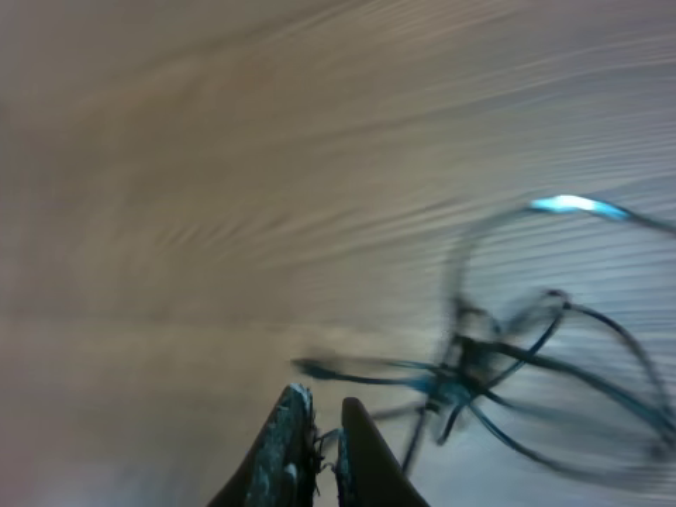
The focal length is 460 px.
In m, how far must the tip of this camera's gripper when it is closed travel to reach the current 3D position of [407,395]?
0.329

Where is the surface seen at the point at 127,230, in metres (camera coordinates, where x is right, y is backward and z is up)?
(-0.281, -0.603, 0.031)

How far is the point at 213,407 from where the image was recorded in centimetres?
48.9

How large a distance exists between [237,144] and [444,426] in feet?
1.267

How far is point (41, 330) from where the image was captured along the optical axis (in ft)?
2.089

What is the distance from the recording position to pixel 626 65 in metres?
0.383

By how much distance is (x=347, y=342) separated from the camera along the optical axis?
0.439 metres

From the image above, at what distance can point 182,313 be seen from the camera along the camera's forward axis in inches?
21.02

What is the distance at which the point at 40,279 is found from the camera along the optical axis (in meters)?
0.662

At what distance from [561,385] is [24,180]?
32.08 inches

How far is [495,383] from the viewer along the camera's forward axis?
377 millimetres

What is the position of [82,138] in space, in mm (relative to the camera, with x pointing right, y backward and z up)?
(-393, -690, 176)

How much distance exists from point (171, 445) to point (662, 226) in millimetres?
515

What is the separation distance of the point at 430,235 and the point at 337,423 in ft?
0.640

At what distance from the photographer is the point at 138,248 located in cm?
58.6

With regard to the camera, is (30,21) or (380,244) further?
(30,21)

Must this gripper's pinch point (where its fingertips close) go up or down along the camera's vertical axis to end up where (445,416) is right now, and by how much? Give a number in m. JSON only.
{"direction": "down", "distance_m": 0.103}

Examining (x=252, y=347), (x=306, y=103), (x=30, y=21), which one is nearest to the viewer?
(x=252, y=347)

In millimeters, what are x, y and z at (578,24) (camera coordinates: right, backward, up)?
(215, -408, 205)

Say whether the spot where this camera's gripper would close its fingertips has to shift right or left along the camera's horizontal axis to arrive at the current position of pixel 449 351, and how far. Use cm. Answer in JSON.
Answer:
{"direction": "right", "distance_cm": 9.8}

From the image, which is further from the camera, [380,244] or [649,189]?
[380,244]

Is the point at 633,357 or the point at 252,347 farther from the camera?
the point at 252,347

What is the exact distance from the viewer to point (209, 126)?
0.578m

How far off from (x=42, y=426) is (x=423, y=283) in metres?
0.540

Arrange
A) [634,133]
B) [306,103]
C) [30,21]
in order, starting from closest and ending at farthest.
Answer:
1. [634,133]
2. [306,103]
3. [30,21]

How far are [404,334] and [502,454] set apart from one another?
4.83 inches

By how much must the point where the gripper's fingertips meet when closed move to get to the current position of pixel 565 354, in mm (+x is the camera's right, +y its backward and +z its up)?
(180, -264, -44)
